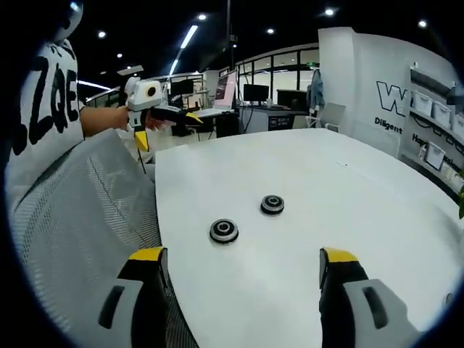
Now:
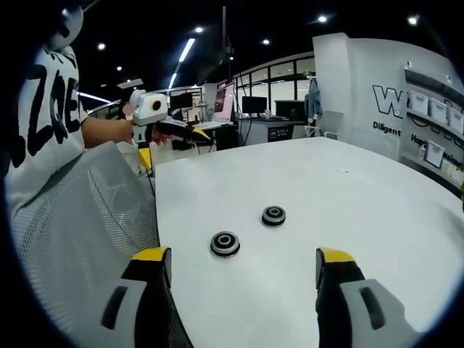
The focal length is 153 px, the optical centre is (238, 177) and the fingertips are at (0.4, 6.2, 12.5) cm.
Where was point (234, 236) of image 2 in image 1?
[233, 224]
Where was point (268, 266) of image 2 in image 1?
[266, 255]
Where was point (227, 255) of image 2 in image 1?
[226, 242]
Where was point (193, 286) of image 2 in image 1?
[192, 272]
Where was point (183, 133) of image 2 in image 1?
[177, 118]
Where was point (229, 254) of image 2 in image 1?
[228, 242]
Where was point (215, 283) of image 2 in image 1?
[214, 270]
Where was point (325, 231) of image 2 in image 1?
[323, 223]
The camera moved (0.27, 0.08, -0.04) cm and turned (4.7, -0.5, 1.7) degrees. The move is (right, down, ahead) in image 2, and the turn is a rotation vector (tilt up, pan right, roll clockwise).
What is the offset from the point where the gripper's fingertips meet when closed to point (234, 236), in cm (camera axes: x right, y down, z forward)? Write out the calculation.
In image 1: (233, 224)
Lens distortion: small
Without the rotation = (233, 224) rotated by (-4.7, 0.5, -1.7) degrees = (236, 238)
Parallax in x = 236 - 234 = 2 px, too small to triangulate
Depth ≈ 22.1 cm
Right of the camera ≈ -0.7 cm
Down from the camera ≈ 9.0 cm
Offset = (right, down, depth) - fingertips = (-0.7, 9.0, 22.1) - (0.4, 6.2, 12.5) = (-1.1, 2.8, 9.6) cm
Would closing now pinch that exact spot? no
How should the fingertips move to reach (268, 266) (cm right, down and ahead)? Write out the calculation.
In image 1: (266, 255)
Lens distortion: too large to triangulate
Depth ≈ 18.5 cm
Right of the camera ≈ 4.1 cm
Down from the camera ≈ 12.4 cm
Offset = (right, down, depth) - fingertips = (4.1, 12.4, 18.5) - (0.4, 6.2, 12.5) = (3.7, 6.2, 6.0) cm
Would closing now pinch that exact spot? no
